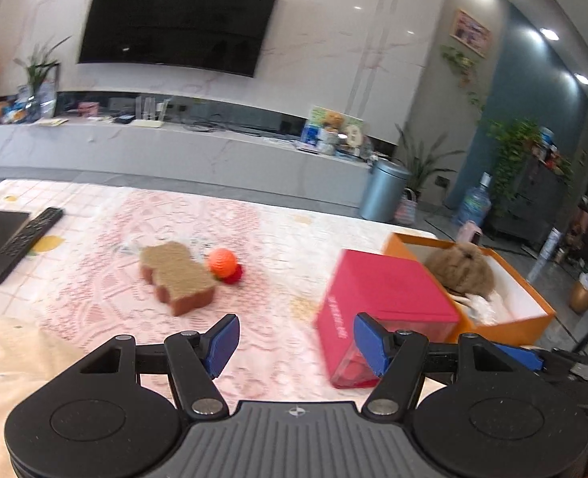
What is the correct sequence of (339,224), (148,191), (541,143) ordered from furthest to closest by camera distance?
(541,143)
(339,224)
(148,191)

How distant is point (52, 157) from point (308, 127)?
68.81 inches

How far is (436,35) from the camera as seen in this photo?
171.0 centimetres

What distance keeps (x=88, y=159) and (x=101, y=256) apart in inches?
62.40

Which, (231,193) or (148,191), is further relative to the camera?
(231,193)

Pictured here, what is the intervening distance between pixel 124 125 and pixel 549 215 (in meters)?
4.049

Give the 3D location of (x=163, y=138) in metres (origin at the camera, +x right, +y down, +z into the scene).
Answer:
(-0.764, -0.591, 1.571)

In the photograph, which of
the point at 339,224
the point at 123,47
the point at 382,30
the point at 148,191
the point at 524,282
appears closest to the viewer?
the point at 524,282

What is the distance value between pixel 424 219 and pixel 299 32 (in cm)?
170.6

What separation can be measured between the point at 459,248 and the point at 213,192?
147.1 cm

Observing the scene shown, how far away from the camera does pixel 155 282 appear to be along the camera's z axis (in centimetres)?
34.1

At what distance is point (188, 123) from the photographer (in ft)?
5.640

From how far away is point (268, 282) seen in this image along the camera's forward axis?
0.442 metres

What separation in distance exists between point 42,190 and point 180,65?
1.365 meters

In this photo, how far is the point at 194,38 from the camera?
141.1cm

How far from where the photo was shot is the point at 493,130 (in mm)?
2078

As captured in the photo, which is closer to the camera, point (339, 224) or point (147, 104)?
point (339, 224)

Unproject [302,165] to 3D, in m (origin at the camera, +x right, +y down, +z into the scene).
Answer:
(0.052, -0.460, 1.827)

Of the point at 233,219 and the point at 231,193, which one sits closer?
the point at 233,219

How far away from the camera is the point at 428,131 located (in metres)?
2.117

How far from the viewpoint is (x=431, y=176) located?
2.330 meters

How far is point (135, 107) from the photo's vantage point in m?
1.592

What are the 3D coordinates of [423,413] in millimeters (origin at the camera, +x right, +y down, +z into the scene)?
(30, 39, 55)
